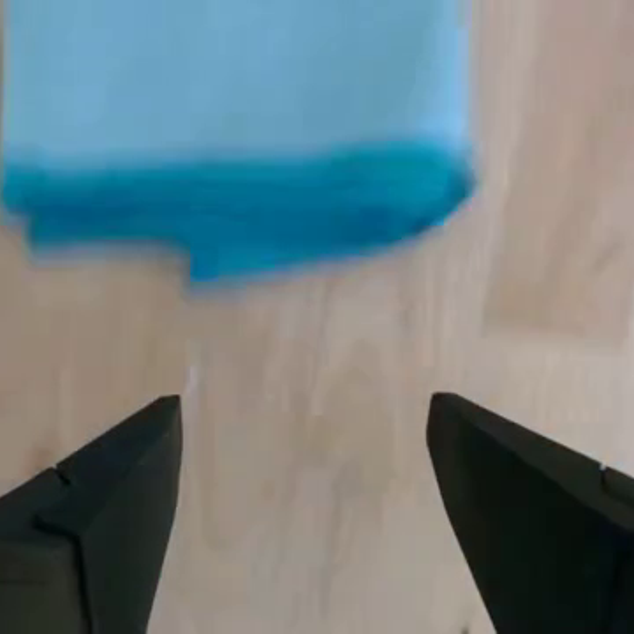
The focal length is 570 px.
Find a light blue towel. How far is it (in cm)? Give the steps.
Position in the image: (236, 131)
Endpoints: (2, 140), (469, 140)
Size in pixels = 469 − 2 = 467 px
Physical size ≈ 12.6 cm
Distance from the camera = focal length × physical size ÷ size in pixels = 570 × 12.6 ÷ 467 = 15.4 cm
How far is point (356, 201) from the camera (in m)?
0.157
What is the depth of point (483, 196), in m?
0.163
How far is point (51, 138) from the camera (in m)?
0.144
